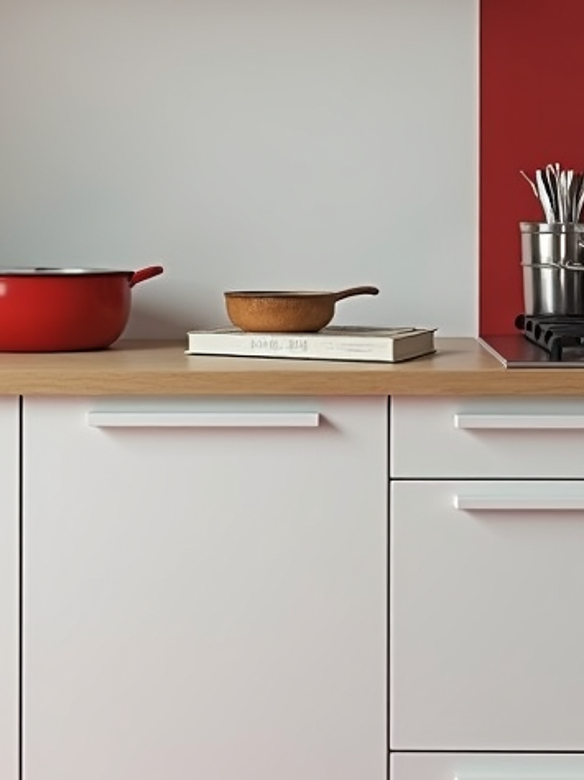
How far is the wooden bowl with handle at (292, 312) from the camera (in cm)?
265.2
